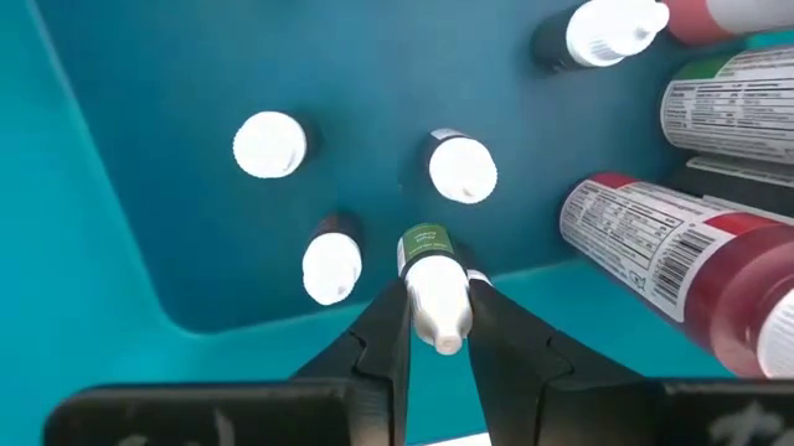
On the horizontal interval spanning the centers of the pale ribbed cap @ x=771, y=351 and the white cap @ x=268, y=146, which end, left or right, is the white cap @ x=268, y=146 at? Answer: Left.
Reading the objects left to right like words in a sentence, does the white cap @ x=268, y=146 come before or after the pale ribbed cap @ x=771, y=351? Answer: Before.
